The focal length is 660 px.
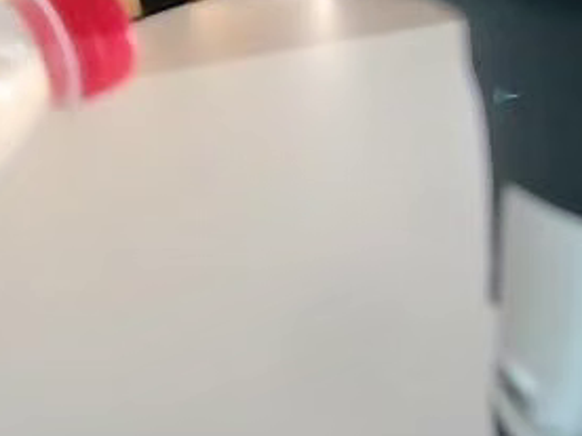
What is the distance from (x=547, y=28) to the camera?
6.0cm

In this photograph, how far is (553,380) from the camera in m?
0.080

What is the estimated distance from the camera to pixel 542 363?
0.263 feet

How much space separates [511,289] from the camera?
0.259ft

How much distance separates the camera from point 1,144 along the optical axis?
117 mm
